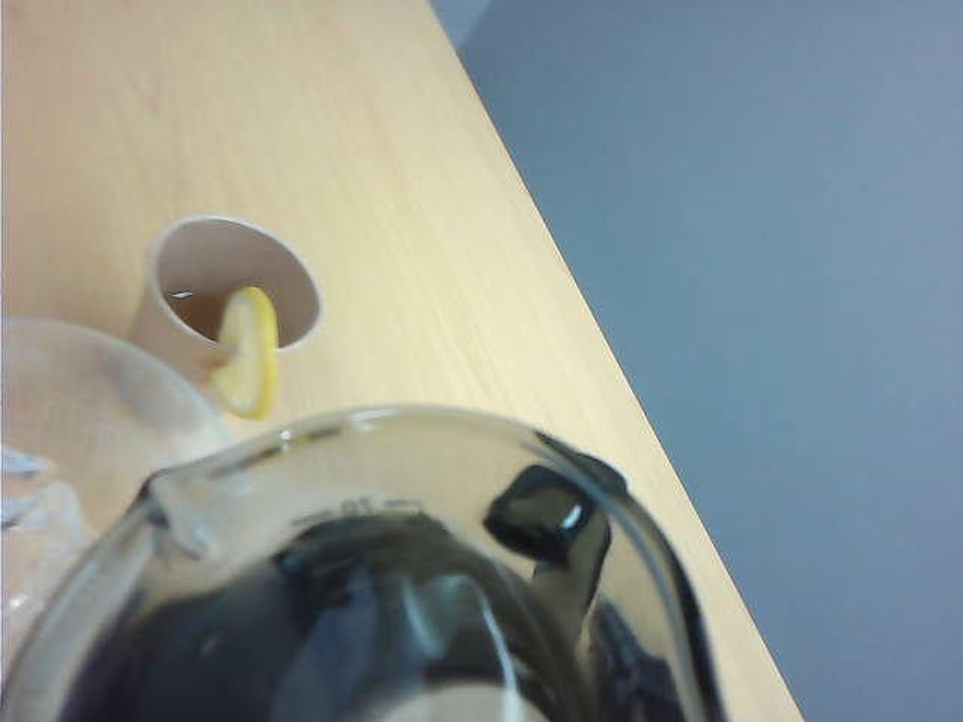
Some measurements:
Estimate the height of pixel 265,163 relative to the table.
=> 0 millimetres.
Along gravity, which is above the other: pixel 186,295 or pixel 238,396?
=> Pixel 238,396.
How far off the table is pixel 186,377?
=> 59 millimetres.
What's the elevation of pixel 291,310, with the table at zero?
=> 74 millimetres.
